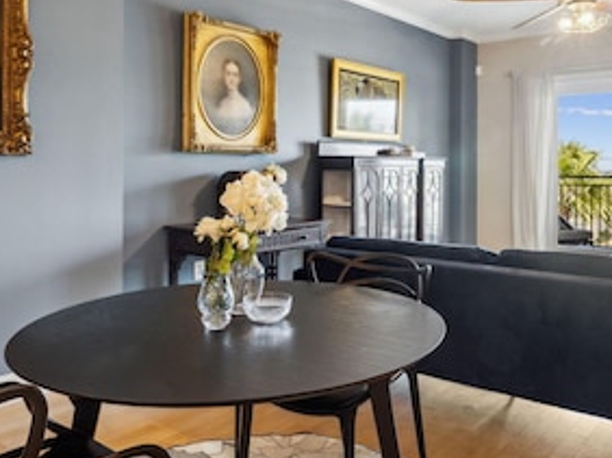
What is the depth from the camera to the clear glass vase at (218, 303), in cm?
164.1
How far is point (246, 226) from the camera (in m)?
1.64
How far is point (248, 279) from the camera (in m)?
1.74
